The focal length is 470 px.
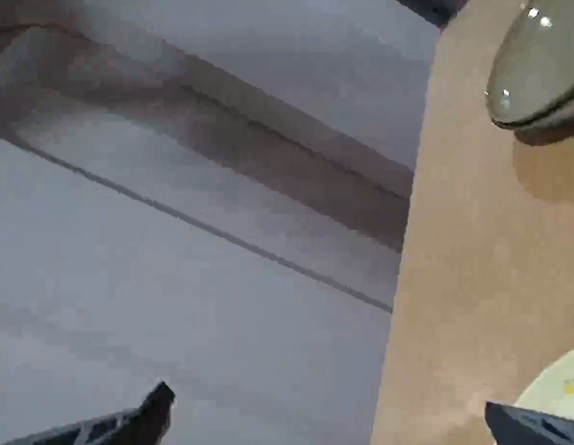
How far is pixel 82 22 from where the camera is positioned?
2.054m

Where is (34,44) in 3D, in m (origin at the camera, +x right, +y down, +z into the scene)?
(-1.077, -0.765, 2.008)

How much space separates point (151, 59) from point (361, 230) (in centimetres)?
120.1

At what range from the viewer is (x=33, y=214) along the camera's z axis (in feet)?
4.730

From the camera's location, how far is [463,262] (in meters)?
0.451

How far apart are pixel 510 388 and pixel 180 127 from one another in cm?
194.4

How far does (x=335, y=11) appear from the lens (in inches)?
120.26

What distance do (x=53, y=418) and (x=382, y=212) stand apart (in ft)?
5.369

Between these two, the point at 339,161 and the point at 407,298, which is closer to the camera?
the point at 407,298

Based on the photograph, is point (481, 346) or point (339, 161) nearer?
point (481, 346)

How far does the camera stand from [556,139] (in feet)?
1.320

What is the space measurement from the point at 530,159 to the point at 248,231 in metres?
1.565

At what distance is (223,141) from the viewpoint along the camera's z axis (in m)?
2.131

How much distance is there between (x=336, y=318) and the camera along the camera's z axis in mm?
1655

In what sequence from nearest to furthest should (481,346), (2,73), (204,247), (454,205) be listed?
(481,346) → (454,205) → (204,247) → (2,73)

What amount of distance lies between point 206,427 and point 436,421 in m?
1.262

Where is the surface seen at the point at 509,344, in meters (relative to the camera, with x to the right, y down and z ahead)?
(0.171, 0.092, 0.337)

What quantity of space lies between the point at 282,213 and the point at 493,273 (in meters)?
1.669

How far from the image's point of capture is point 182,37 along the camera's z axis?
2082 mm

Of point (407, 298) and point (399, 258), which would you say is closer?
point (407, 298)

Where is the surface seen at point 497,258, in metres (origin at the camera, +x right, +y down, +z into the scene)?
(0.188, 0.029, 0.405)

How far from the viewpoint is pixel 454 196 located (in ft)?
1.744

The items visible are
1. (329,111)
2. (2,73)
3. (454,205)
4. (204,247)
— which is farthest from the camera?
(329,111)
